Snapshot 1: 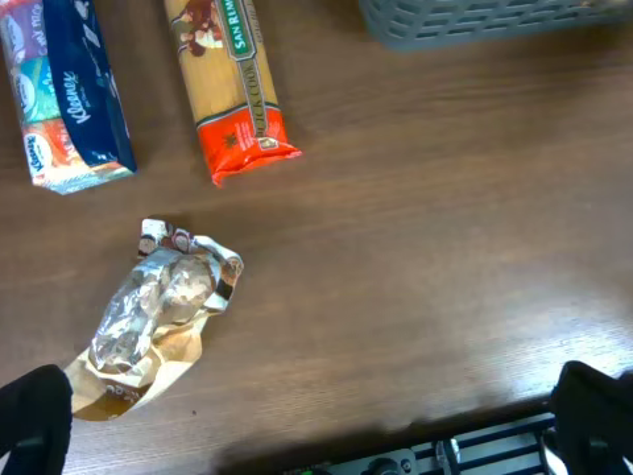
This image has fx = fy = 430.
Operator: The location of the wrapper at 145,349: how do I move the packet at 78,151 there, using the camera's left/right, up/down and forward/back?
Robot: 6 cm to the right, then 17 cm down, then 0 cm forward
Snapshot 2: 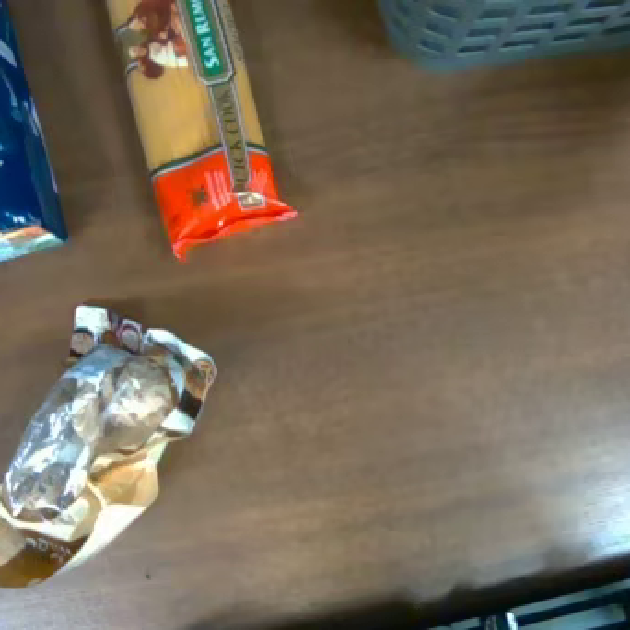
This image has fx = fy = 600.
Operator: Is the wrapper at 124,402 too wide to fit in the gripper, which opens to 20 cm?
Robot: No
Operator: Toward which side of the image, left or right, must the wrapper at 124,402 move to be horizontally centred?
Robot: Right
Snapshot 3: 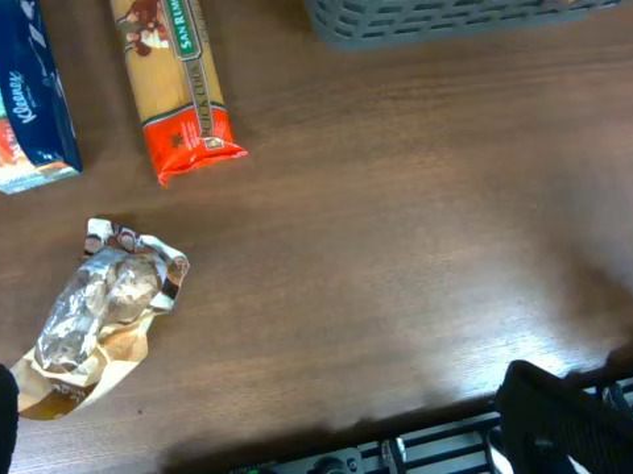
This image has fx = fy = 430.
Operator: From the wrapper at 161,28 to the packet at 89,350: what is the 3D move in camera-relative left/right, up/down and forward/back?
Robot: 5 cm to the left, then 29 cm down, then 5 cm back
